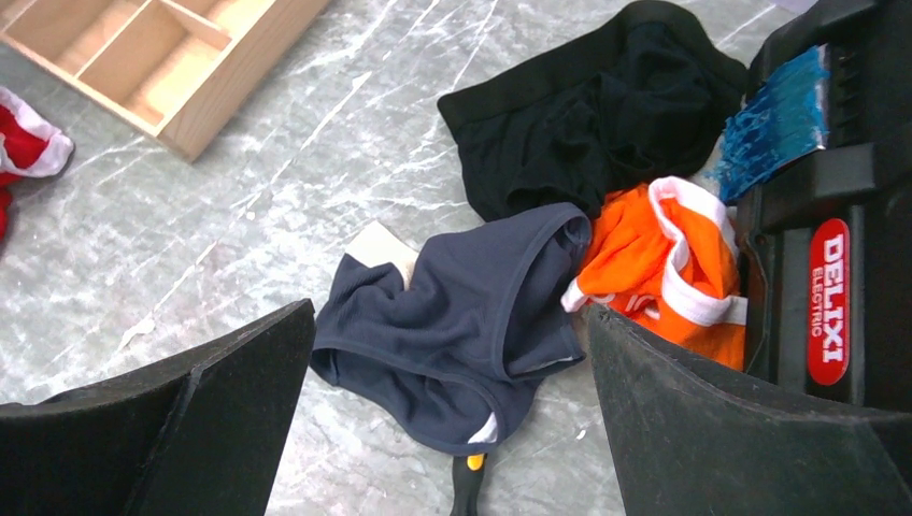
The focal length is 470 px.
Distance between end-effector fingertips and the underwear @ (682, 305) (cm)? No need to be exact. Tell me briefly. Straight-line range from the fingertips to the underwear @ (682, 305): 17 centimeters.
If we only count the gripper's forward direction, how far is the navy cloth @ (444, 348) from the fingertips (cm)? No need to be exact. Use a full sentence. Along the gripper's pointing direction, the navy cloth @ (444, 348) lies ahead of the fingertips by 8 centimeters.
